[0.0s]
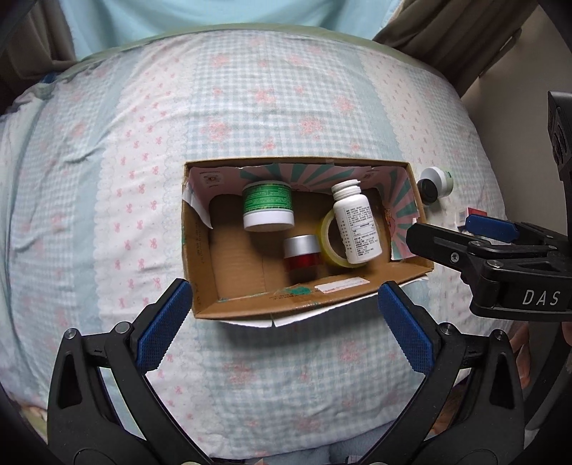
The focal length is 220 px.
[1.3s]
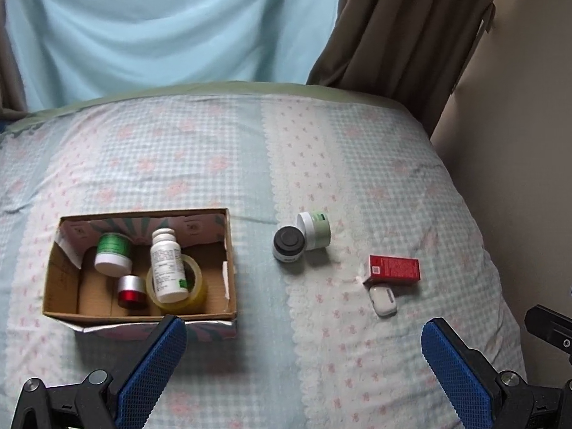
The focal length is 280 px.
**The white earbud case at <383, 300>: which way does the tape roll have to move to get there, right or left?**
Right.

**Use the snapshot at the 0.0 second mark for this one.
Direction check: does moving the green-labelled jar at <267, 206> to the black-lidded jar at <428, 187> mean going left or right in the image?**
Right.

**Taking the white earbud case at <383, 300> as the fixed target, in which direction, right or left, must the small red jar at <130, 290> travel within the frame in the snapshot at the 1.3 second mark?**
Right.

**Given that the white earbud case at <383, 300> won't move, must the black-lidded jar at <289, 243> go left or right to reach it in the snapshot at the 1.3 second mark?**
Right.

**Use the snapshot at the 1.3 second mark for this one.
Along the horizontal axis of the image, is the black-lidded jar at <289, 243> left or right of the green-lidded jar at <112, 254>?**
Right.

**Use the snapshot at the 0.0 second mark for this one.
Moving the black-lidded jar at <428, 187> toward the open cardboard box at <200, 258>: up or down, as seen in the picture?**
Down.

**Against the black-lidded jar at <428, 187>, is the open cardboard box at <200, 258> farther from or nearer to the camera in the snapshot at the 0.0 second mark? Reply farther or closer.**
Closer.

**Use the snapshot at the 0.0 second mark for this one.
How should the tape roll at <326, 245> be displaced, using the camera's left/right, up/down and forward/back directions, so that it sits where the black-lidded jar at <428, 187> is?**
21.9 cm right / 9.8 cm up / 6.0 cm forward.

